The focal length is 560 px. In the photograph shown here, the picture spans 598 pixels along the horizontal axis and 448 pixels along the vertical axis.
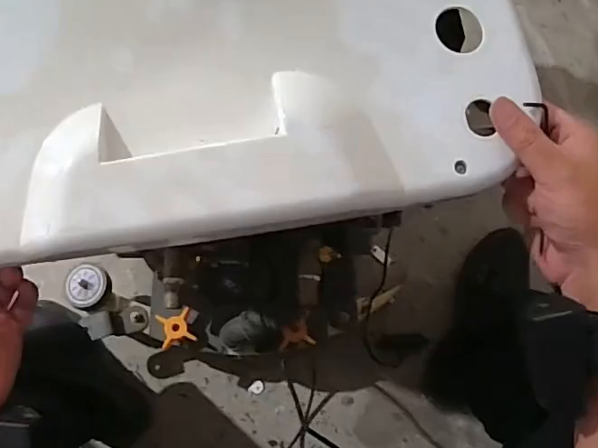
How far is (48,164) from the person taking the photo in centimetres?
29.7

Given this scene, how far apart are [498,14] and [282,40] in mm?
136

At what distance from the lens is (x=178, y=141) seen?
1.008ft

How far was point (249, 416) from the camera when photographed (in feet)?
2.715

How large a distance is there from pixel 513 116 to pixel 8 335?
0.345 m

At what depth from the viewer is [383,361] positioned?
82.0 centimetres

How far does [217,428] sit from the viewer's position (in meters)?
0.820

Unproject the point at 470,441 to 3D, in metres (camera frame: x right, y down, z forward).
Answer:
(0.275, 0.337, 0.799)

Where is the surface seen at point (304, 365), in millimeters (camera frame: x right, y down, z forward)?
(11, 208, 810)

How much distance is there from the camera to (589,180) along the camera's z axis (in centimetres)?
28.5

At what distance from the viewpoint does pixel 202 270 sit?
75.6 cm

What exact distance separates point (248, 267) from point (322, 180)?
16.78 inches

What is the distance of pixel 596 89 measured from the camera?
97.3cm

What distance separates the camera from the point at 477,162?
30.8 centimetres

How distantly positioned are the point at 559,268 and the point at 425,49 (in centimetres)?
15.3

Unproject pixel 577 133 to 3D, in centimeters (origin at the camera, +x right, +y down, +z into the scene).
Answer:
(16.8, -5.2, 30.2)

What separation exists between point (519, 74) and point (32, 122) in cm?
29.7
